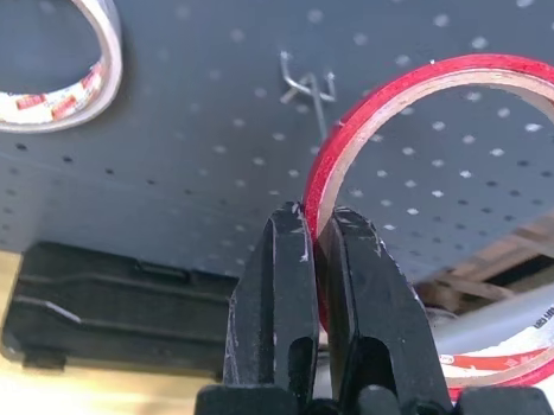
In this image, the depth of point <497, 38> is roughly 20.5 centimetres.
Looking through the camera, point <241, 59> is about 20.8 centimetres away.
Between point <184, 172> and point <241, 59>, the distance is 8.8 centimetres.
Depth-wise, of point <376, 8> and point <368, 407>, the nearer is point <368, 407>.
